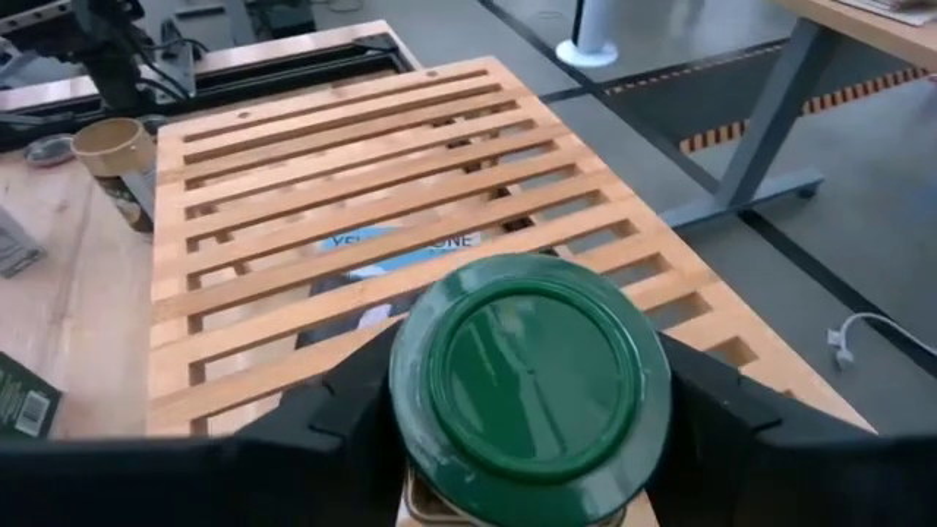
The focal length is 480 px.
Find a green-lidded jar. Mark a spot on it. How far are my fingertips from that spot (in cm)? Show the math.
Where the fingertips would meet: at (511, 342), depth ≈ 10.9 cm
Green-lidded jar: at (532, 372), depth ≈ 7.3 cm
Forward = object depth − fingertip depth = 7.3 − 10.9 = -3.6 cm
Right of the fingertips ≈ 0.0 cm
Down from the fingertips ≈ -0.1 cm
Straight-line distance = √(forward² + right² + down²) = √((-3.6)² + 0.0² + (-0.1)²) = 3.6 cm
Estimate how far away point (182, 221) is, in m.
0.258
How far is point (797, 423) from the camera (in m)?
0.061
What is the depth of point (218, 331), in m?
0.210
